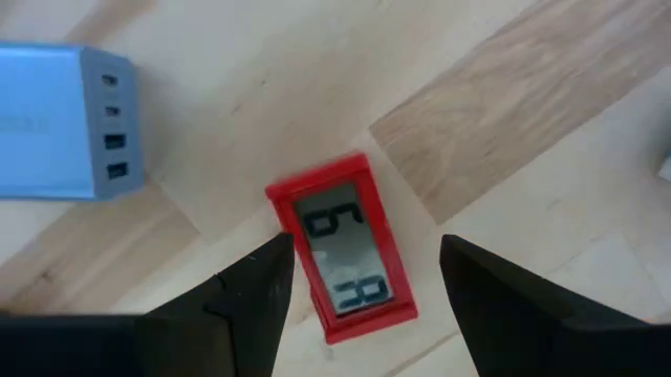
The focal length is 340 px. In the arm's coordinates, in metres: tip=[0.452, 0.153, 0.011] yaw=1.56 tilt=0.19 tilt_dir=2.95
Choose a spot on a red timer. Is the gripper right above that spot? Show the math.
Red timer: pixel (346, 254)
Going straight down, the gripper lands at: (366, 242)
Gap right in the image ≈ -0.007 m
Gap up in the image ≈ -0.005 m
Image right, in the arm's axes = (cos(yaw), sin(yaw)) = (cos(1.56), sin(1.56)) = (0.011, 1.000)
Image up, in the arm's axes = (-sin(yaw), cos(yaw)) = (-1.000, 0.011)
Move = gap right × image right + gap up × image up = -0.007 × (0.011, 1.000) + (-0.005) × (-1.000, 0.011) = (0.005, -0.007) m
New position = tip + move = (0.452, 0.153) + (0.005, -0.007) = (0.457, 0.146) m
Distance to move = √(0.005² + (-0.007)²) = 0.009 m
Lined up (within 0.02 m)? 0.009 < 0.02, so yes
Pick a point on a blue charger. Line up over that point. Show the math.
Blue charger: pixel (58, 124)
Going straight down, the gripper lands at: (366, 242)
Gap right in the image ≈ -0.086 m
Gap up in the image ≈ 0.038 m
Image right, in the arm's axes = (cos(yaw), sin(yaw)) = (cos(1.56), sin(1.56)) = (0.011, 1.000)
Image up, in the arm's axes = (-sin(yaw), cos(yaw)) = (-1.000, 0.011)
Move = gap right × image right + gap up × image up = -0.086 × (0.011, 1.000) + 0.038 × (-1.000, 0.011) = (-0.039, -0.086) m
New position = tip + move = (0.452, 0.153) + (-0.039, -0.086) = (0.413, 0.067) m
Distance to move = √((-0.039)² + (-0.086)²) = 0.094 m
Already lined up (within 0.02 m)? 0.094 ≥ 0.02, so no
